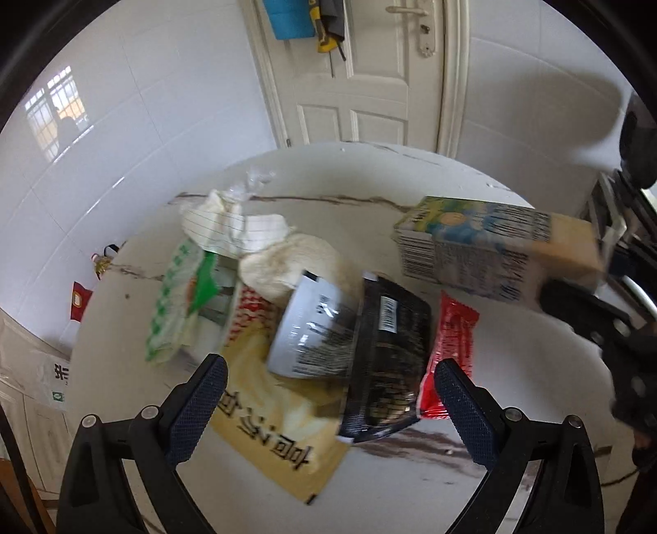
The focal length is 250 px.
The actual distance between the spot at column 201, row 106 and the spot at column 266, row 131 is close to 449 mm.
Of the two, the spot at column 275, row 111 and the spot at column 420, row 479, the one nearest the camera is the spot at column 420, row 479.
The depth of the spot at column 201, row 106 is 929 mm.
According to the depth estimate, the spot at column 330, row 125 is 1101 mm from the camera.
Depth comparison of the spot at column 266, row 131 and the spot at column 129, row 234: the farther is the spot at column 266, row 131.
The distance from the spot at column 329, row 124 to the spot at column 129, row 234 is 1157 mm.
